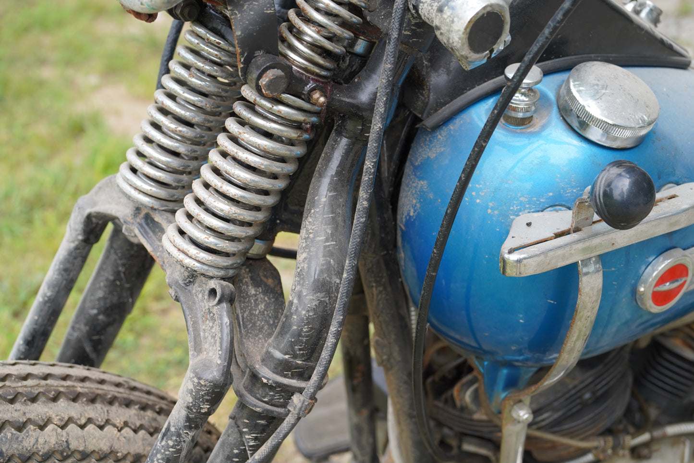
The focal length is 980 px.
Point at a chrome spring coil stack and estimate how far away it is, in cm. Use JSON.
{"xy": [181, 122], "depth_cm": 93.9}
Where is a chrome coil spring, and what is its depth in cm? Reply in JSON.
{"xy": [240, 183], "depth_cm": 86.1}
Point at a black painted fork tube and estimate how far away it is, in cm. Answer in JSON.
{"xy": [300, 305], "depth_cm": 86.7}
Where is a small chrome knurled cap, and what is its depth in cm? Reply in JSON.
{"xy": [608, 104], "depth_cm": 88.1}
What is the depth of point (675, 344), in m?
1.189
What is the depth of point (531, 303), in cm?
92.9
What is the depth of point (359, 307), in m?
1.138
